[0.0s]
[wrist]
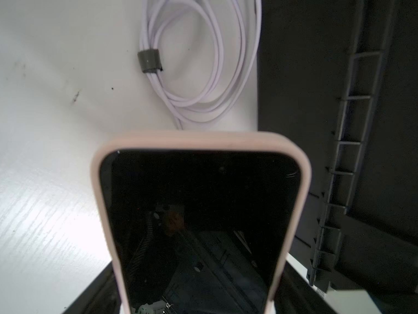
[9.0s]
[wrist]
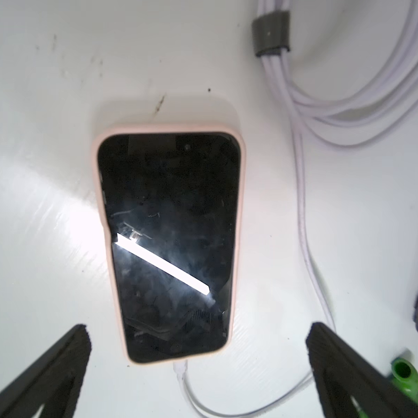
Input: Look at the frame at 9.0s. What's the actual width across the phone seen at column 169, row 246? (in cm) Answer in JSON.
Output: {"estimate_cm": 7.3}
